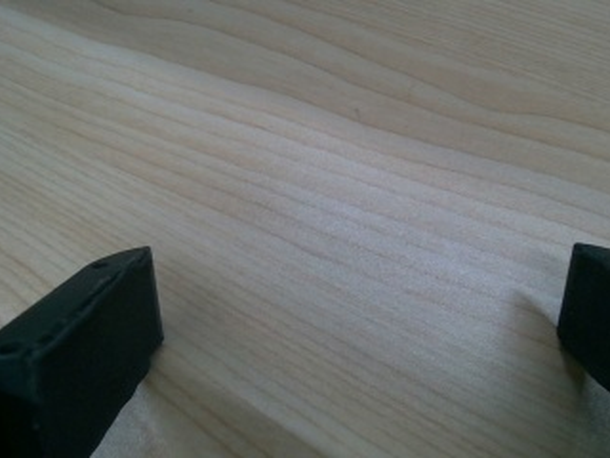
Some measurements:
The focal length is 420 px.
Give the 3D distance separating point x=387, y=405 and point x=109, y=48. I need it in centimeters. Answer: 14.0 centimeters
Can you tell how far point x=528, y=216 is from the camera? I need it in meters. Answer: 0.108 meters
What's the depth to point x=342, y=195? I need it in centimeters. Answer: 11.3 centimeters
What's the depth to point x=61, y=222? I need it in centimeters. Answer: 11.2 centimeters
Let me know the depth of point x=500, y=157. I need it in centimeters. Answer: 11.6 centimeters
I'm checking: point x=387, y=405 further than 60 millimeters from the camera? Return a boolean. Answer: true
